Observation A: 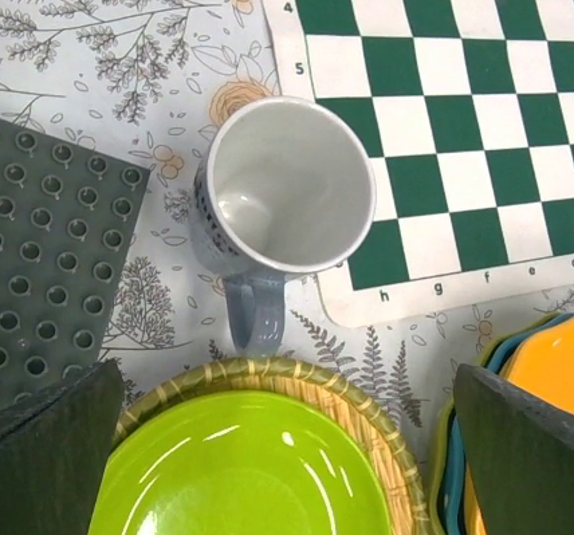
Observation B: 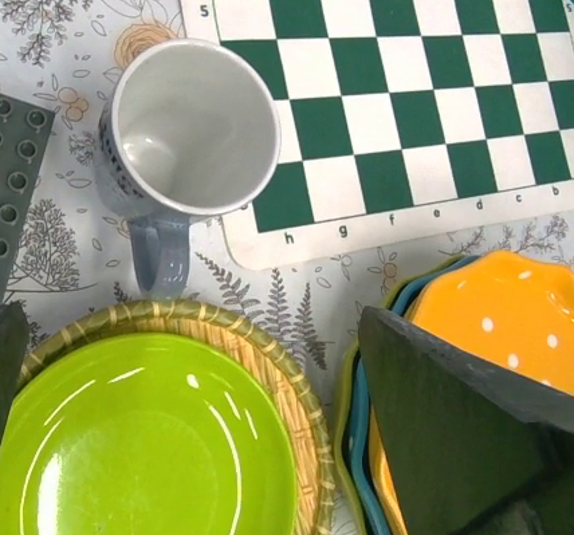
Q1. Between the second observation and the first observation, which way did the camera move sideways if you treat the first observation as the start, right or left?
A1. Right.

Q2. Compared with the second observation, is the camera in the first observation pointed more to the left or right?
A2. Left.

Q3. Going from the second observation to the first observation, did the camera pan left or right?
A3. Left.

